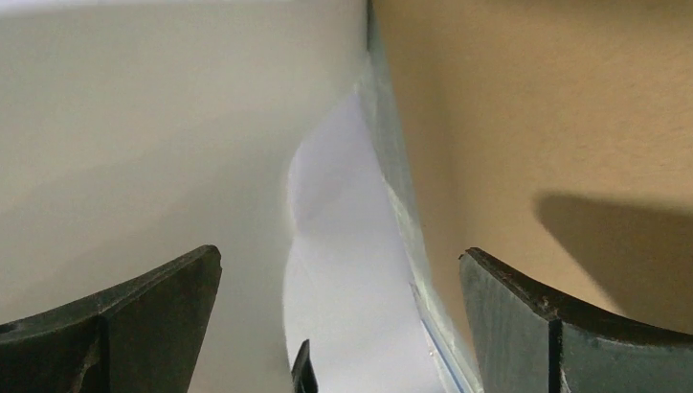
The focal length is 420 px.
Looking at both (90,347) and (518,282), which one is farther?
(518,282)

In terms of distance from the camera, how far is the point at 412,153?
29.7 cm

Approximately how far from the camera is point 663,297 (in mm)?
95

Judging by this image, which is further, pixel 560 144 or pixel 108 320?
pixel 560 144

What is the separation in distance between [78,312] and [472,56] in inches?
5.40

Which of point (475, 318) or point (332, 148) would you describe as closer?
point (475, 318)

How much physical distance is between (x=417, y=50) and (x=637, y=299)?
142mm

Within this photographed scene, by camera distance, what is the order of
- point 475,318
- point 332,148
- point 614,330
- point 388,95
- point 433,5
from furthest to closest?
point 332,148 → point 388,95 → point 433,5 → point 475,318 → point 614,330

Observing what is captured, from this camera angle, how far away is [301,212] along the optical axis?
53.7 cm

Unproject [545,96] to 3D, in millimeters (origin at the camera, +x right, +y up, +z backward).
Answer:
(54, 27, -111)

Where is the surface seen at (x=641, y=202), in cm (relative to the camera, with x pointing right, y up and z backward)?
(6.6, -0.1, -9.0)

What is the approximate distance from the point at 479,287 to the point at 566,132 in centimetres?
5.1

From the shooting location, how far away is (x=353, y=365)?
2.254 ft

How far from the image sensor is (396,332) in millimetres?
674

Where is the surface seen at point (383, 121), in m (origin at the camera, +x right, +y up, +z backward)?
(0.032, 0.065, -0.359)

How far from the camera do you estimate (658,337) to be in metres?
0.06

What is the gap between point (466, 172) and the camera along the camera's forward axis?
198mm

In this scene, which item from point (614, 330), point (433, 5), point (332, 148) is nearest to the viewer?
point (614, 330)

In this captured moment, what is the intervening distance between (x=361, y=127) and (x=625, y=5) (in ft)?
1.40

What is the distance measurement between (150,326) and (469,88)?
132 mm

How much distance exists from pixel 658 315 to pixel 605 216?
27 mm

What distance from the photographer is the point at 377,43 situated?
0.27m

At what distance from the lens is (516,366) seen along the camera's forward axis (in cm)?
9.6
